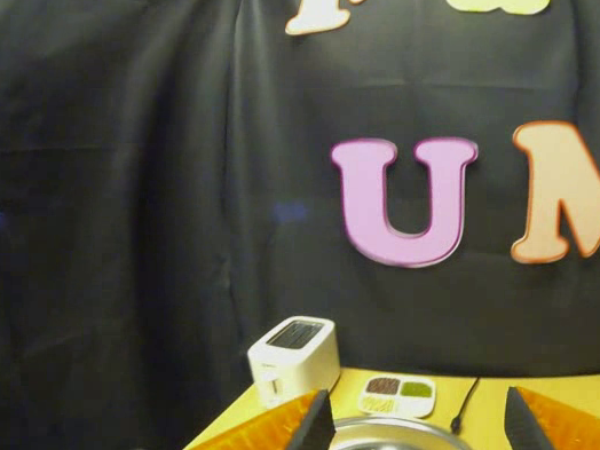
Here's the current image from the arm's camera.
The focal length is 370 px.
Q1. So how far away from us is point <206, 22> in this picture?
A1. 0.827 m

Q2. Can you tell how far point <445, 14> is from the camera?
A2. 0.595 m

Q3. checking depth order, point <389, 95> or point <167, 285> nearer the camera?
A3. Point <389, 95>

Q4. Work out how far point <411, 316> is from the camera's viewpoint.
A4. 0.751 m

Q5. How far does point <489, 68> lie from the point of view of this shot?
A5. 0.566 m

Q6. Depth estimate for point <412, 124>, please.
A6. 0.664 m

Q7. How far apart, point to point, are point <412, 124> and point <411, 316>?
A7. 0.465 m

